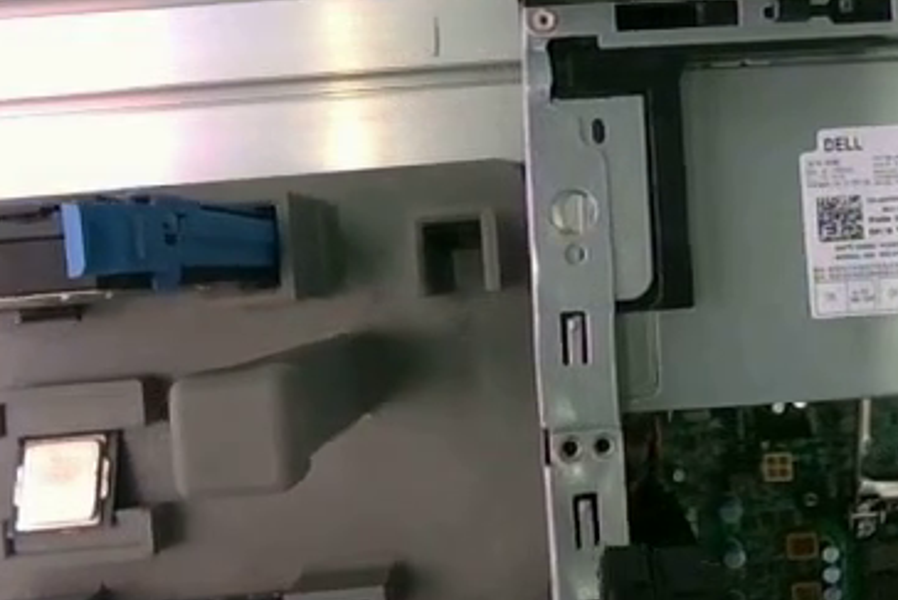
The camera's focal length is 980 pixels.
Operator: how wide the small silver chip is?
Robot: I'd estimate 3 centimeters.
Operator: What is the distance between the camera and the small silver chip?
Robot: 36 centimeters, roughly.
